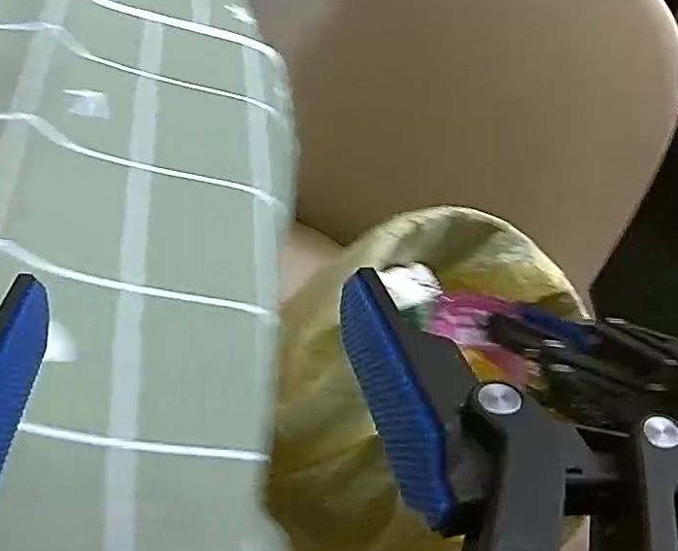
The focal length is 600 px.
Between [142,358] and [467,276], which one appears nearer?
[142,358]

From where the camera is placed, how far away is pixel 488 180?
23.63 inches

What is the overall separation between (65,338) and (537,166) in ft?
1.74

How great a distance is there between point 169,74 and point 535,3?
16.45 inches

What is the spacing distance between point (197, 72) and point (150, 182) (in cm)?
6.9

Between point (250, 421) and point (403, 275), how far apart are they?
0.19 metres

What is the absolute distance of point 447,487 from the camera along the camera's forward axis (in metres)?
0.08

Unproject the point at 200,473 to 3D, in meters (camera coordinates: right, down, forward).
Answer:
(-0.036, 0.057, 0.160)

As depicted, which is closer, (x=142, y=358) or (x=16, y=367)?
(x=16, y=367)

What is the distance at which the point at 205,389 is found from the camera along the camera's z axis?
17.4 centimetres

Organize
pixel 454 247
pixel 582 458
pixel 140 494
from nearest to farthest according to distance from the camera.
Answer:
1. pixel 582 458
2. pixel 140 494
3. pixel 454 247

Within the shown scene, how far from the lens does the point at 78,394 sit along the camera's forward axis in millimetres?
149

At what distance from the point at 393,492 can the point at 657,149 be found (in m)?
0.48

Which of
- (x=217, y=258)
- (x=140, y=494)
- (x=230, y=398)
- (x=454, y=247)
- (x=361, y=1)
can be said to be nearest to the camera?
(x=140, y=494)

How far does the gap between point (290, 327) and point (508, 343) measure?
12.0cm

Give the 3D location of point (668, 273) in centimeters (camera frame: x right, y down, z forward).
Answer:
(103.6, 5.3, 166.3)

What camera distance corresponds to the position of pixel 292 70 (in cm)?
54.3

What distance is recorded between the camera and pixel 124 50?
0.730ft

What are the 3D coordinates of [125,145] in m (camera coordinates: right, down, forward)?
(-0.076, -0.046, 0.200)

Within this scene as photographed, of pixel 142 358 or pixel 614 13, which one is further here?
pixel 614 13

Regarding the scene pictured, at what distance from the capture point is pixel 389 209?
625mm

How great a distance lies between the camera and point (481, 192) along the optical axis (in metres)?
0.61

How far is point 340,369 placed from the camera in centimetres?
29.2
